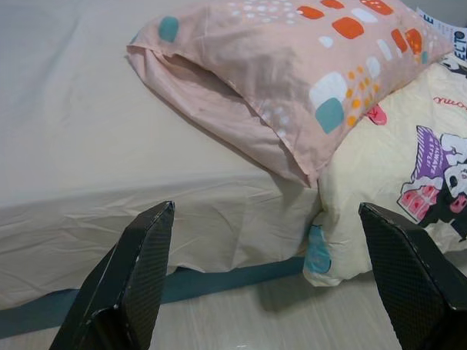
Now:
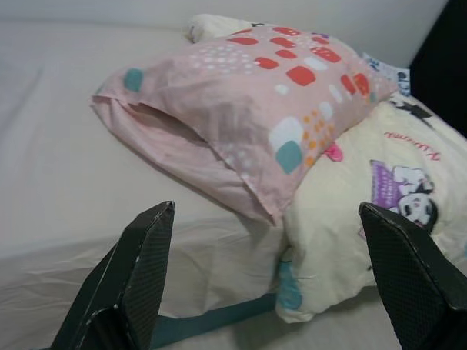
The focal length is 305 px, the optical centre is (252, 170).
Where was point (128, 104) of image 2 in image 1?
[163, 55]
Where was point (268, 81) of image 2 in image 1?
[311, 32]
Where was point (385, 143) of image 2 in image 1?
[435, 108]
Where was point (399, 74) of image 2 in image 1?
[456, 33]
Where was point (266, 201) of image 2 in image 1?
[302, 160]
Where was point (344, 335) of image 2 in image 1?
[368, 303]
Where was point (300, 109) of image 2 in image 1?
[345, 64]
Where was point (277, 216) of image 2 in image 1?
[313, 177]
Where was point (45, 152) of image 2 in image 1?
[81, 102]
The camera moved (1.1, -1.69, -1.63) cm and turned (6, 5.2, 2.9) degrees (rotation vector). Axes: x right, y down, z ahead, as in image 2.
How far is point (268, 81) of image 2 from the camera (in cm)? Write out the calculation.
Match in image 1: (311, 32)
Lens distortion: small
Without the rotation = (311, 32) rotated by (-6, -5.2, -2.9) degrees = (275, 68)
Shift in y = 68 − 81 = -13 px
Pixels from centre = 68 − 170 = -102 px
Depth = (focal length × move down − pixels from centre × move ahead) ÷ shift = (305 × (-1.69) − (-102) × (-1.63)) ÷ (-13) = (-515.45 − 166.26) ÷ (-13) = -681.71 ÷ (-13) = 52.4 cm
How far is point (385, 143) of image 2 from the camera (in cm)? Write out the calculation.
Match in image 1: (435, 108)
Lens distortion: small
Without the rotation = (435, 108) rotated by (-6, -5.2, -2.9) degrees = (394, 135)
Shift in x = 394 − 385 = 9 px, too small to triangulate
Depth ≈ 72.1 cm
